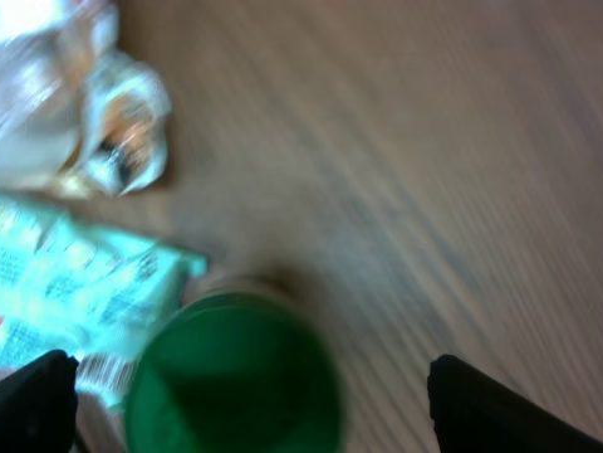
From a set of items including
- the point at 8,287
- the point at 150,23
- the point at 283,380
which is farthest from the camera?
the point at 150,23

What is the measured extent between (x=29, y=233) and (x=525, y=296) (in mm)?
238

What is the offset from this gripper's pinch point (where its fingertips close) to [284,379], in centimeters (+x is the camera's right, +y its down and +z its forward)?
(0.4, 0.9, 2.1)

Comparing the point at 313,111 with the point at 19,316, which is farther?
the point at 313,111

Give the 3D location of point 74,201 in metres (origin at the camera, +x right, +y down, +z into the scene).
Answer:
(-0.115, -0.012, 0.196)

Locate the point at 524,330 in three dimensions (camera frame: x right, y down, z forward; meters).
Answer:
(0.110, 0.052, 0.214)

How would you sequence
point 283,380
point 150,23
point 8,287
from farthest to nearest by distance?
point 150,23
point 8,287
point 283,380

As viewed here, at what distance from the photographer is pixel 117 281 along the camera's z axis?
6.81 inches

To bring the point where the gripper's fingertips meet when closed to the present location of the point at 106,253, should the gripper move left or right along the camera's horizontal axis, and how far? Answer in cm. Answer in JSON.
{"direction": "left", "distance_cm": 8.0}

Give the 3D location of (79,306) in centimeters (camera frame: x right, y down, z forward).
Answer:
(-9.8, 3.5, 17.1)

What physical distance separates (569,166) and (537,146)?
19 mm

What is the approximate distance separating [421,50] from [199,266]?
15.7 cm

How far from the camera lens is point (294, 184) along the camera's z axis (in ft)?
0.678

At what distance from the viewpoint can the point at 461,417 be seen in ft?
0.289

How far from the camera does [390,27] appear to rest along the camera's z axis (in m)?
0.215

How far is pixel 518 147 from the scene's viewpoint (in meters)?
0.218

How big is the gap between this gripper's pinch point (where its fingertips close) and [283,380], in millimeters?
23

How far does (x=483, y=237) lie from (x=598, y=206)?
0.201 feet

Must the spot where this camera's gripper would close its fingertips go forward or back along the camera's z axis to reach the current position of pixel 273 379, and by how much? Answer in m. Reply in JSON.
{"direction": "forward", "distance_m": 0.021}

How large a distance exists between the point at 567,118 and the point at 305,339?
190mm

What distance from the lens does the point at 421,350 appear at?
209 millimetres

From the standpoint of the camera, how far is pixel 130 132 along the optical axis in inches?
6.95

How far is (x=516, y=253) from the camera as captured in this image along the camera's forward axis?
215mm

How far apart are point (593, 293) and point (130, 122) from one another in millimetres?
240

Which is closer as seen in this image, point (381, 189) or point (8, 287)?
point (8, 287)

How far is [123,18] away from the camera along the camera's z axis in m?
0.202

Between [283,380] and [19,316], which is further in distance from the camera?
[19,316]
